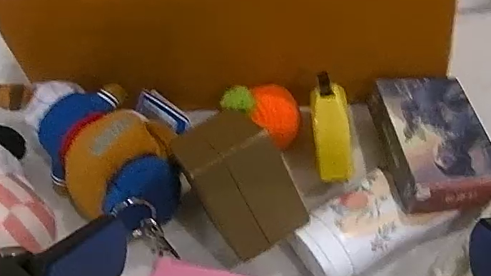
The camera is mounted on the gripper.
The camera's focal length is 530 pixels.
**Question:** Width across the brown box at (241, 184), please.
**Answer:** 43 millimetres

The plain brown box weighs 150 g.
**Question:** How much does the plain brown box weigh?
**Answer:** 150 g

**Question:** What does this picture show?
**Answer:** It shows a close view of a group of toys, boxes and other small objects on a light surface.

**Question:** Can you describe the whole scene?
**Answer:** An assortment of small items lies on a pale surface in front of an orange-brown panel. They include a colorful plush toy, a plain brown box, an orange knitted-looking item with a green top, a yellow object, a white cylinder with a floral print and a box with a dark picture on it. Dark gripper parts show at the lower edges.

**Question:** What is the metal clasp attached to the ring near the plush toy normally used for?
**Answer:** It is used to clip something, such as a bag or keys, to something else.

